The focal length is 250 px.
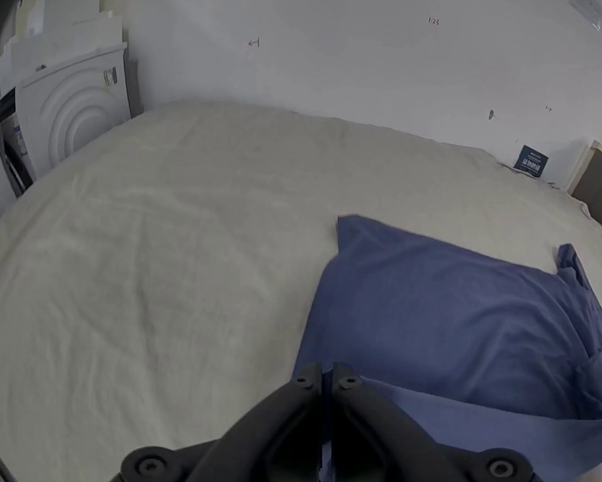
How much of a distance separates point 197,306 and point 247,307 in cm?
5.8

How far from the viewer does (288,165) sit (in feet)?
1.64

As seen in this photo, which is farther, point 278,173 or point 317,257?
point 278,173

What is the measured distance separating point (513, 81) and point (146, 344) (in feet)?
4.29

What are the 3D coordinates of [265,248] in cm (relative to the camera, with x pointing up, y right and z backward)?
(-1.0, -4.8, -32.9)

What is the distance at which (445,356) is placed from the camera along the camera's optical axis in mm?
226

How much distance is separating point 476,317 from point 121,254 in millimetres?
494

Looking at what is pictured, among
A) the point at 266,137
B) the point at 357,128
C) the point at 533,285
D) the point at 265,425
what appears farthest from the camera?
the point at 357,128

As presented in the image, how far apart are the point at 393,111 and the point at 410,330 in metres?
0.89

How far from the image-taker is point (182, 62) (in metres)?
0.86

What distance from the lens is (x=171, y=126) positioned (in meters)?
0.69

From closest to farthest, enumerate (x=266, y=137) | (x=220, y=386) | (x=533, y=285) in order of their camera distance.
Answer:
(x=220, y=386), (x=533, y=285), (x=266, y=137)

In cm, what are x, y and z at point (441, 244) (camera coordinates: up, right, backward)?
(-0.4, 22.0, -35.3)

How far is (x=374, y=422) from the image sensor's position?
6.0 centimetres

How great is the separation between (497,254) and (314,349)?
368 mm

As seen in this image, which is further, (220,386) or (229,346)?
(229,346)

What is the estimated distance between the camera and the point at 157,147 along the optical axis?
0.56 meters

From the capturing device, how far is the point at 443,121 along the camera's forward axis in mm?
823

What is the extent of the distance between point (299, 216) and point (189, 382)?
0.881 ft

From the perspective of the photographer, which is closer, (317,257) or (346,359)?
(346,359)

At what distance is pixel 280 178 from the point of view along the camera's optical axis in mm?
458

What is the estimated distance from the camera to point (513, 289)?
0.957 ft

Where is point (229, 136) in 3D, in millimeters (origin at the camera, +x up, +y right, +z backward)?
(278, -194, -617)
